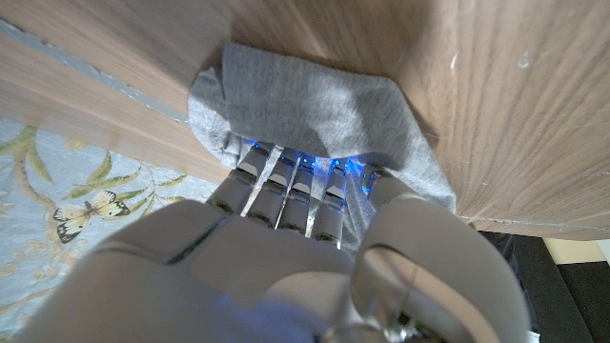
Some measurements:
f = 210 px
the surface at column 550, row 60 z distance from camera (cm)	9.3
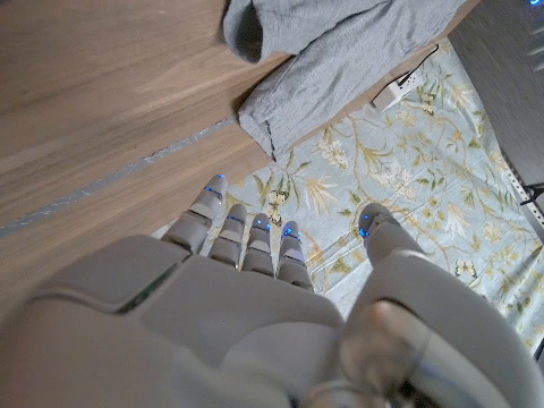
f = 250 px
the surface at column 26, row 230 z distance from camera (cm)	25.9
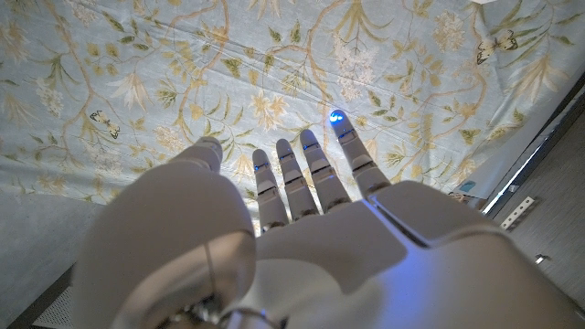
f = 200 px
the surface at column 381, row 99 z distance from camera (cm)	55.9
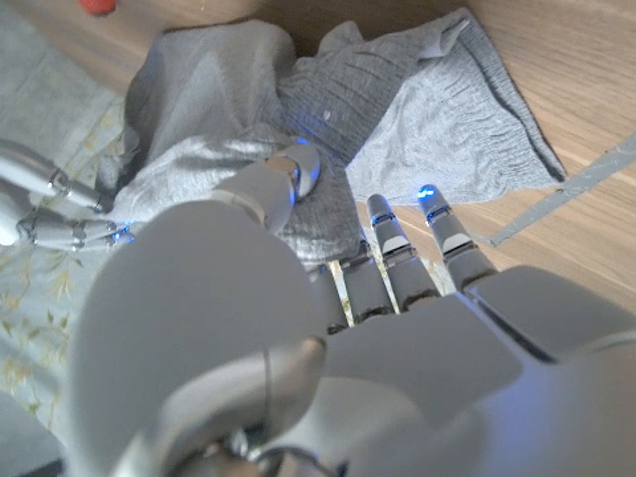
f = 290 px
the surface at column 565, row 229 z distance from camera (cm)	32.8
